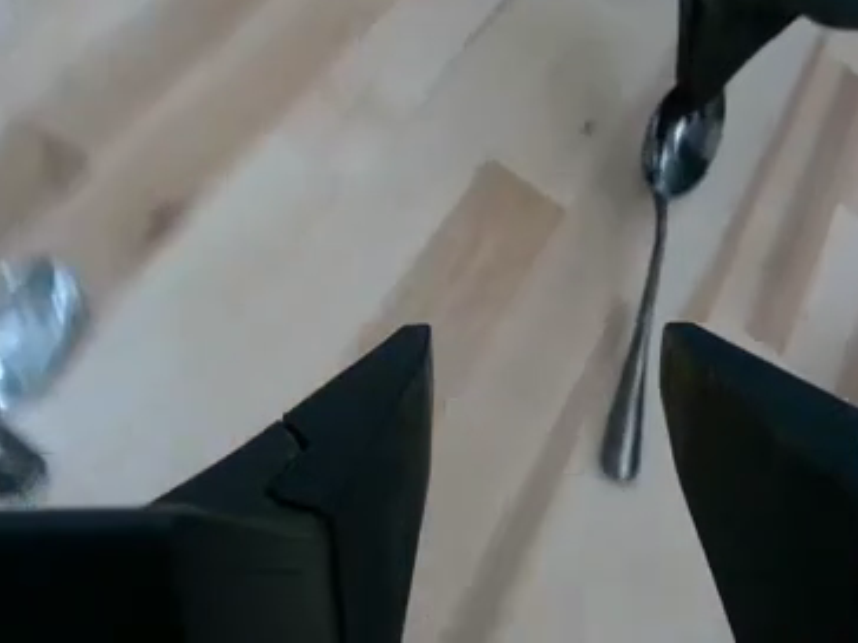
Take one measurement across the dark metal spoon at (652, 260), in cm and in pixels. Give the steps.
Actual size: about 18.0 cm
Opposite edges: (602, 467), (690, 106)
Size in the image = sqrt((690 - 602)^2 + (467 - 106)^2) = 372 px
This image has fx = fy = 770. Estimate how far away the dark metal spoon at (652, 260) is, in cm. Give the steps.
Distance = focal length * actual size / size in the image = 770 * 18.0 / 372 = 37.3 cm
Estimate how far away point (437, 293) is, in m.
0.341
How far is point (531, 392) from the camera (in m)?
0.337
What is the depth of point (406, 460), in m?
0.083
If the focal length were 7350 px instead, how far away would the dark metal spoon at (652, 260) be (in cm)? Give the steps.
Distance = focal length * actual size / size in the image = 7350 * 18.0 / 372 = 355.6 cm
